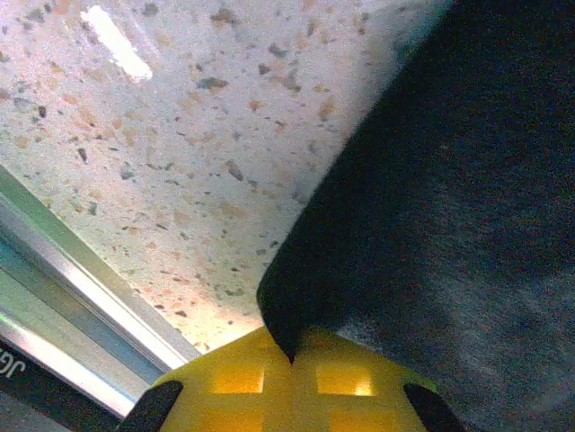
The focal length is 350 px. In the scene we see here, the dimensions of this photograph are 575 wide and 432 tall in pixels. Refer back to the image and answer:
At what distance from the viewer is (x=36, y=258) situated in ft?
0.334

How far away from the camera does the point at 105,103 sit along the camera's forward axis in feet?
0.217

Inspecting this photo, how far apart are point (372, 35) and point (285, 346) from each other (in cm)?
6.4

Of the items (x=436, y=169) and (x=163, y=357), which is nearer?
(x=436, y=169)

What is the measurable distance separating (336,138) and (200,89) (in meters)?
0.028

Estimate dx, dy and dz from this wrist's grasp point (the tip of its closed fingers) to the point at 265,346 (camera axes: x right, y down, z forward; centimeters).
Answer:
(-0.6, -0.5, -1.6)

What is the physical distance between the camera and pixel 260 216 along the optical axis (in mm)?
81

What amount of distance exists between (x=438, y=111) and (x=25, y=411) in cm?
14.2

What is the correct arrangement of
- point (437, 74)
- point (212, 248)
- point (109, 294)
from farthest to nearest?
point (109, 294) > point (212, 248) > point (437, 74)

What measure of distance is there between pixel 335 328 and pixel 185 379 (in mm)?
46

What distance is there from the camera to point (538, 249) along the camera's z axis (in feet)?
0.284

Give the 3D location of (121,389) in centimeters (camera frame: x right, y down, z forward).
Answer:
(-5.7, 6.0, 11.9)

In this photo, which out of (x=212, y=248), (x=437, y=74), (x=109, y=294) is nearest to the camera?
(x=437, y=74)

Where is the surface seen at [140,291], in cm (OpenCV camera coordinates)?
(-3.9, 2.0, 9.2)

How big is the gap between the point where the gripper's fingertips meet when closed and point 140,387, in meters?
0.069

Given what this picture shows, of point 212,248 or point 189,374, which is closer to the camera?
point 189,374

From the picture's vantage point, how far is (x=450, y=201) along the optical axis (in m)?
0.080

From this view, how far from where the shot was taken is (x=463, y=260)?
0.088 metres

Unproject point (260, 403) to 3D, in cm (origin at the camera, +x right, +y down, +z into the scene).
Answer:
(-0.5, 3.1, 5.7)

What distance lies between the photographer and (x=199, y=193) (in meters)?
0.077

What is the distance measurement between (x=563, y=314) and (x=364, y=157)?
3.06 inches

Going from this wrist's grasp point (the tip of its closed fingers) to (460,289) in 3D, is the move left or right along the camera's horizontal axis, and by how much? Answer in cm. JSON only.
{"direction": "right", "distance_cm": 4.5}

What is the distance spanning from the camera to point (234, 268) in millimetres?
89

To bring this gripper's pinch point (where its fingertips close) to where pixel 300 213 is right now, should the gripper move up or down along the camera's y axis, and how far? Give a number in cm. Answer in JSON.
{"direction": "up", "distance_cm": 3.5}

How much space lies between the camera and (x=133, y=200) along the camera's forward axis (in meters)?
0.077

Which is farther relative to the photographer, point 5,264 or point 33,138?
point 5,264

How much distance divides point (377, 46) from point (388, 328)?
74mm
